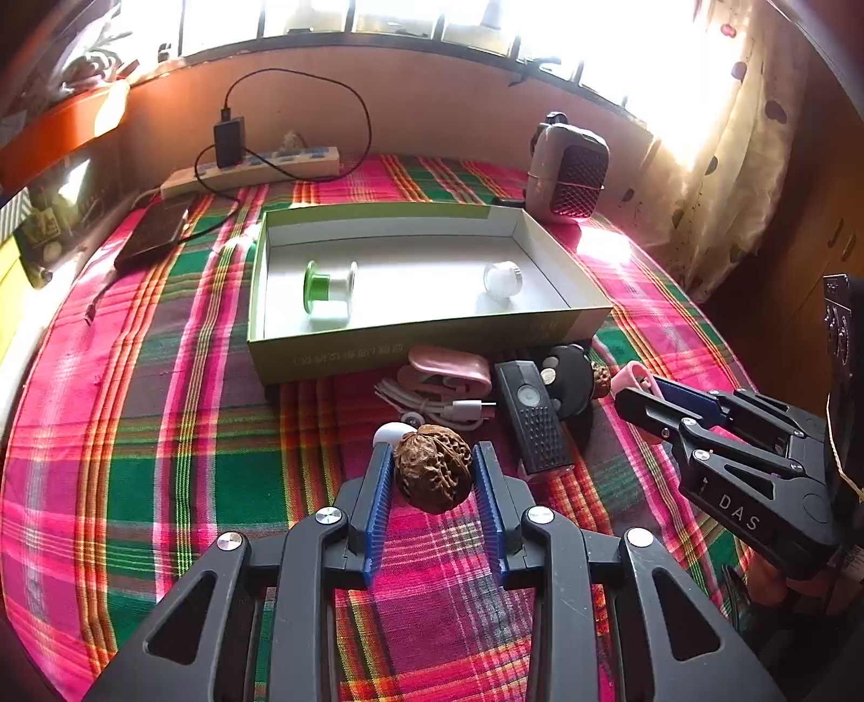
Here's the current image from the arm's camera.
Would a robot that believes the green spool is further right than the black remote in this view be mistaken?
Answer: yes
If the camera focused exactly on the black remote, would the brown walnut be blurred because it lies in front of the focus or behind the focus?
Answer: in front of the focus
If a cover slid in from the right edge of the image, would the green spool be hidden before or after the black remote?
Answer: after
